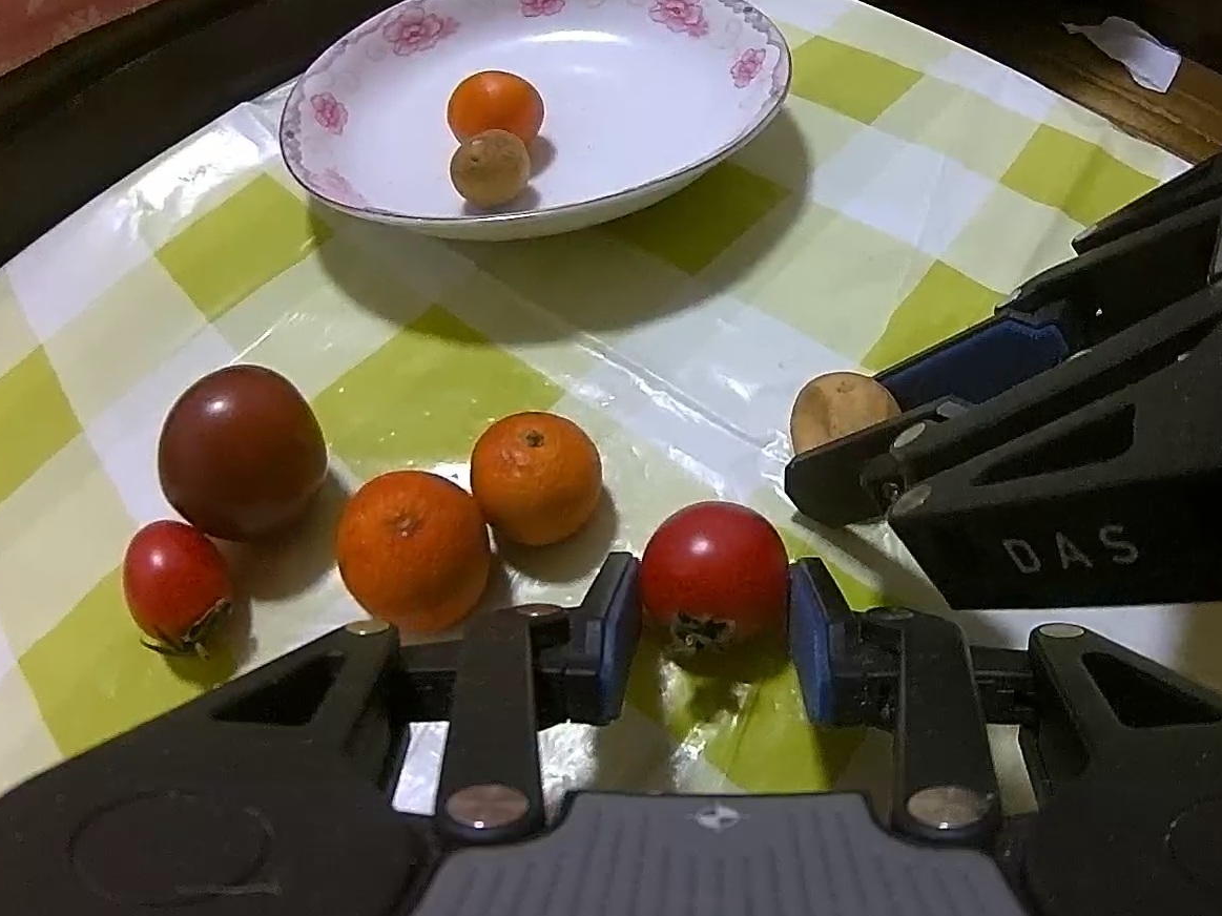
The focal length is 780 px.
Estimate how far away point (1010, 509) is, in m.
0.091
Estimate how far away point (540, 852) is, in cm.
5.5
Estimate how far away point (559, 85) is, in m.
0.290
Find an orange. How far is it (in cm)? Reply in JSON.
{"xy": [537, 476], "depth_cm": 16.3}
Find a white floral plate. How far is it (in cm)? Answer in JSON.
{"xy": [654, 73], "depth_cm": 29.3}
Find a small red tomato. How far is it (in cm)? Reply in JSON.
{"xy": [711, 570], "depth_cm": 13.9}
